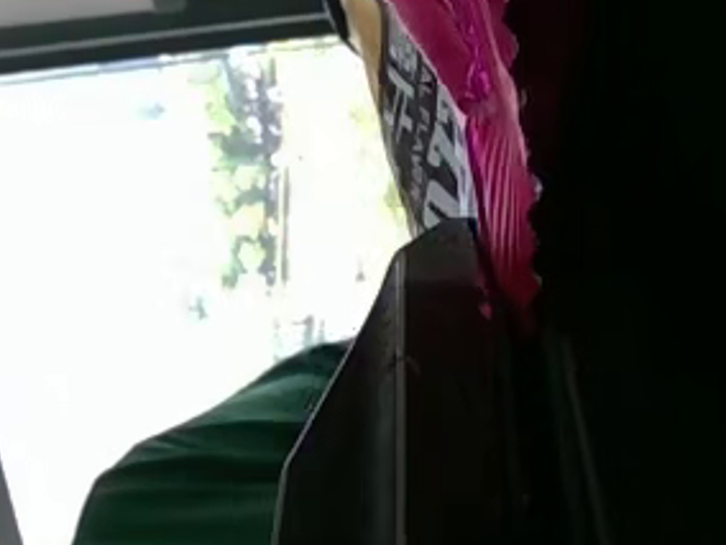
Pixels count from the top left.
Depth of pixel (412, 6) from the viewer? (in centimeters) roughly 8.2 cm
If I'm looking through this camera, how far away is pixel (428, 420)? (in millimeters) roughly 68 mm
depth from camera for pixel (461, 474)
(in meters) roughly 0.066 m
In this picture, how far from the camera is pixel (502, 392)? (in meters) roughly 0.070 m
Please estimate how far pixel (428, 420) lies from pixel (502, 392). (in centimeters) roughly 0.6 cm
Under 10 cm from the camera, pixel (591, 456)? yep
